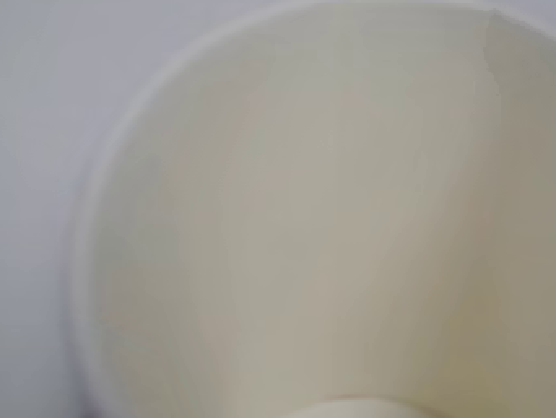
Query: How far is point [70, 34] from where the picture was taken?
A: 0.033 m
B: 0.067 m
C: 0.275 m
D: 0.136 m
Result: C
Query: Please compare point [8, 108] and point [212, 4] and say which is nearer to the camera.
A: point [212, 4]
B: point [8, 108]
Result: B
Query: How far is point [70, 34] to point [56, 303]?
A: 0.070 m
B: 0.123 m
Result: B
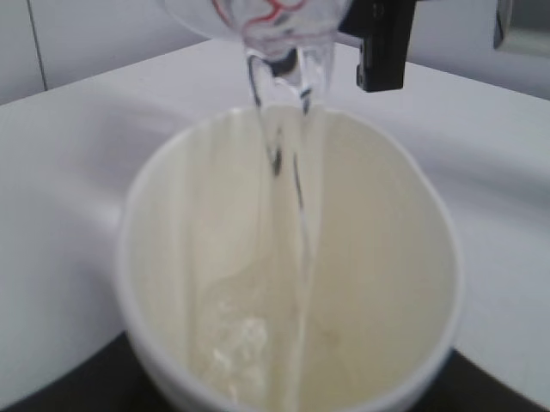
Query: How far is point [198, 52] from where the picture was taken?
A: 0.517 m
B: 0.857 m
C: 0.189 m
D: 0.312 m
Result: A
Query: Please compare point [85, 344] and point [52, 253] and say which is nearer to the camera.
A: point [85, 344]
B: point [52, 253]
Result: A
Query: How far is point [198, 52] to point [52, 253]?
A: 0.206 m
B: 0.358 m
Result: B
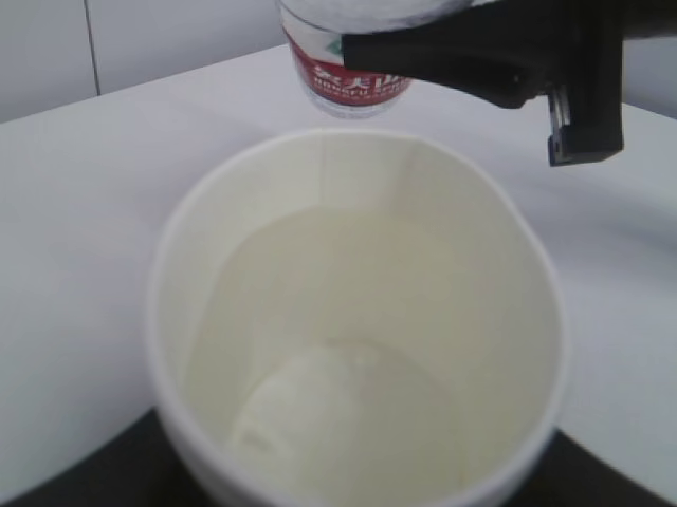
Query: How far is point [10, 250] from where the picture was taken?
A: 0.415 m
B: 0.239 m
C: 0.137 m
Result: B
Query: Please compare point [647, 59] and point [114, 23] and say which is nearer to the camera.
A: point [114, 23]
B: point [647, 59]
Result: A
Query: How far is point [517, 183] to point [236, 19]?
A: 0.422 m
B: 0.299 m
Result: B
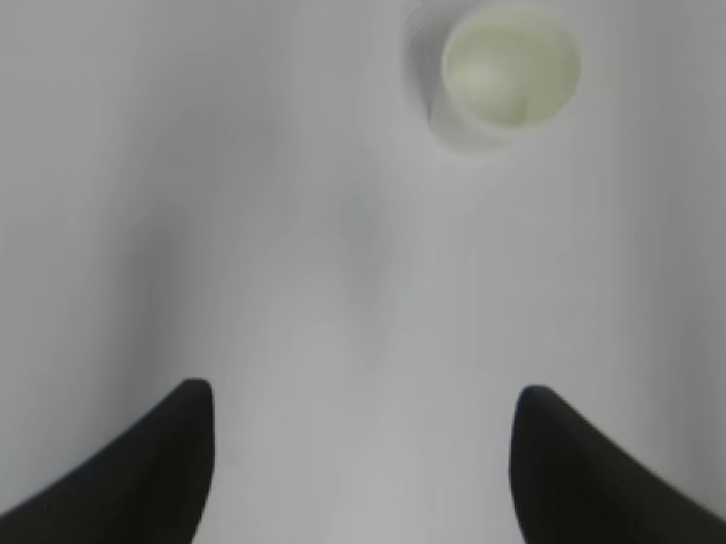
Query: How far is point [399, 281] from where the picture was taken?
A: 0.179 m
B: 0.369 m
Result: B
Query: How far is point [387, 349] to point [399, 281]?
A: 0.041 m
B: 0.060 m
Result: A
